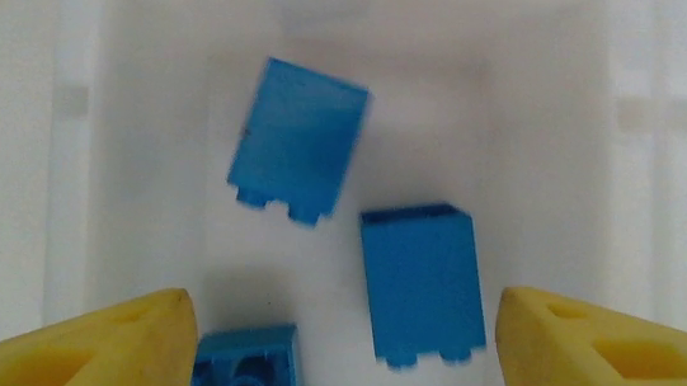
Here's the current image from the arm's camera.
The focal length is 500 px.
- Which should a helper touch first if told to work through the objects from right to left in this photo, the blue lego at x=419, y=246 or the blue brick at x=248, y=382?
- the blue lego
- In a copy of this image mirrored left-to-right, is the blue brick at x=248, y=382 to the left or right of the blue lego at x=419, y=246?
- right
